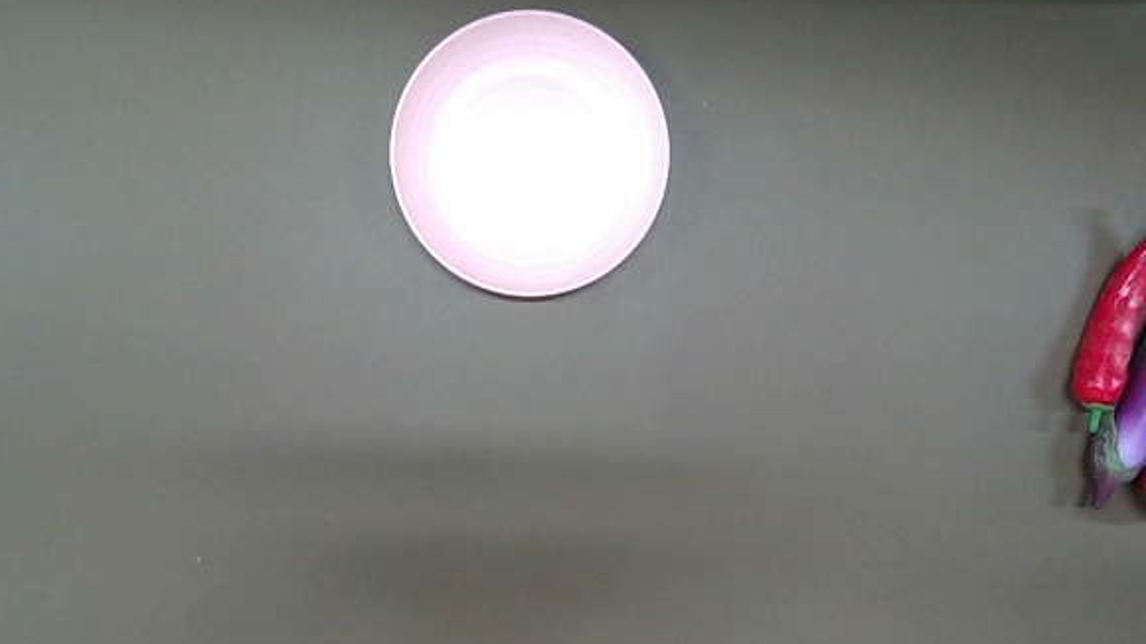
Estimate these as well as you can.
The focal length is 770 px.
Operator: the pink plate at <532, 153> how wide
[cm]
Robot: ~19.6 centimeters
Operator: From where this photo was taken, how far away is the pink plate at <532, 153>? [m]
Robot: ~0.553 meters
